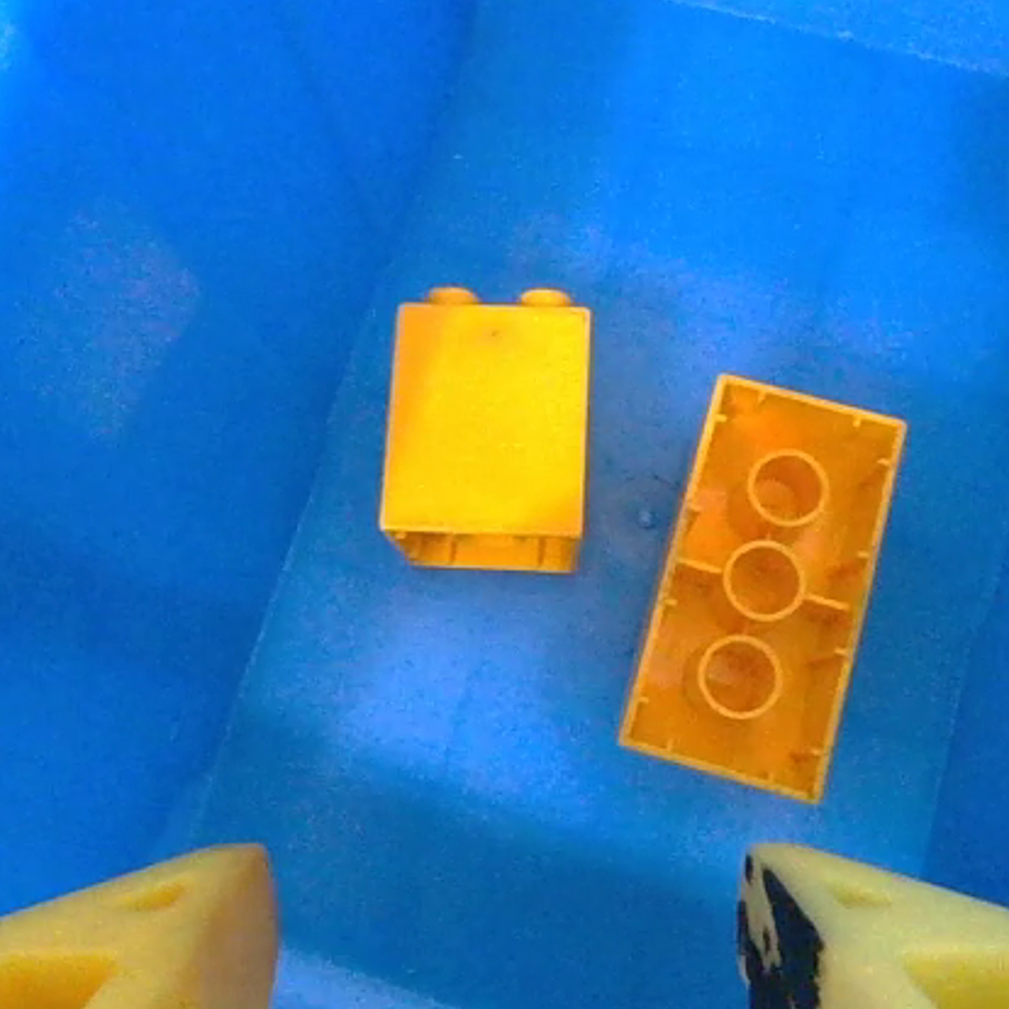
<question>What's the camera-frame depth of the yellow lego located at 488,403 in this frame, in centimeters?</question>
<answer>Close to 15 cm.</answer>
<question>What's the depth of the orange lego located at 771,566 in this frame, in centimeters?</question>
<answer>Close to 15 cm.</answer>
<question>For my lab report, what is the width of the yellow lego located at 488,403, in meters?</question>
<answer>It measures about 0.03 m.</answer>
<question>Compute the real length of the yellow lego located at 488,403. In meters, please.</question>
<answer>0.04 m, roughly.</answer>
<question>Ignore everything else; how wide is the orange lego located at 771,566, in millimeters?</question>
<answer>It measures about 31 mm.</answer>
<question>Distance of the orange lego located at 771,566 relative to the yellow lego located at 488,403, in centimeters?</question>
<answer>Estimated: 5 cm.</answer>
